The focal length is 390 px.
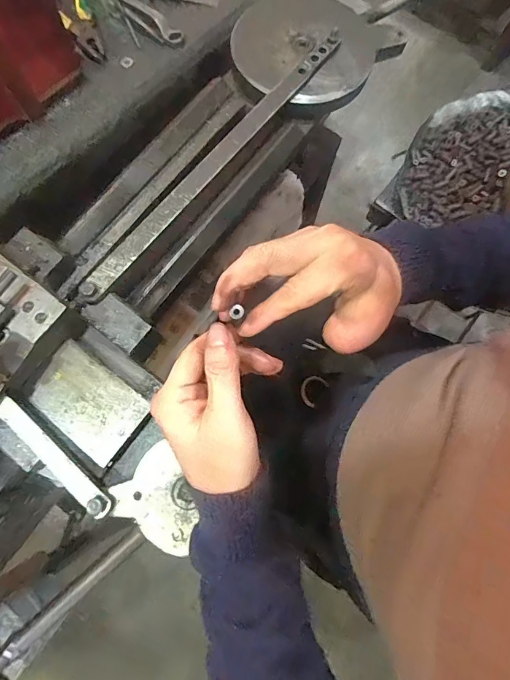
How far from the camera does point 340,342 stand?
25.1 centimetres

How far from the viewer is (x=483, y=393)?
0.261 metres

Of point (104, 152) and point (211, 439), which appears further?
point (104, 152)

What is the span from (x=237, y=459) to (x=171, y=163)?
0.401m

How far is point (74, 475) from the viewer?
1.176 feet

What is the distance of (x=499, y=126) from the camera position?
24.63 inches

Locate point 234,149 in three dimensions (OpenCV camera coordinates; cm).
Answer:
(-2.6, -23.1, 44.8)

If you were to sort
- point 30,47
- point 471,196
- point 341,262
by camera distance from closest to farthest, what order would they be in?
point 341,262 < point 30,47 < point 471,196

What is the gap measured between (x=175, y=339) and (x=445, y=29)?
1.911m

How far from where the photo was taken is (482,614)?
0.199m

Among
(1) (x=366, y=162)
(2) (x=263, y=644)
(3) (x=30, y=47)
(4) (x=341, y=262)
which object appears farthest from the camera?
(1) (x=366, y=162)

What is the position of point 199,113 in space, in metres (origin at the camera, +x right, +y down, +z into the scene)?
(-0.076, -0.305, 0.494)

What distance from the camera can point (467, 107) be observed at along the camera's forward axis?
0.652 m

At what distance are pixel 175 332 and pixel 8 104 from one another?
358 millimetres

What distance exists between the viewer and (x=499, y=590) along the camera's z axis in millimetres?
195

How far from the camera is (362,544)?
0.323m

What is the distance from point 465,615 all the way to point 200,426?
0.160 meters

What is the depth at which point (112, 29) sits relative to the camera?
537 millimetres

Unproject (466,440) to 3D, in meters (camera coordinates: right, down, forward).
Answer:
(0.129, 0.059, 0.256)

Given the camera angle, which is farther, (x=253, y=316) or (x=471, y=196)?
(x=471, y=196)

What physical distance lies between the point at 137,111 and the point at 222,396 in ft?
1.588

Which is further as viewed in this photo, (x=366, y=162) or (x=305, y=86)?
(x=366, y=162)
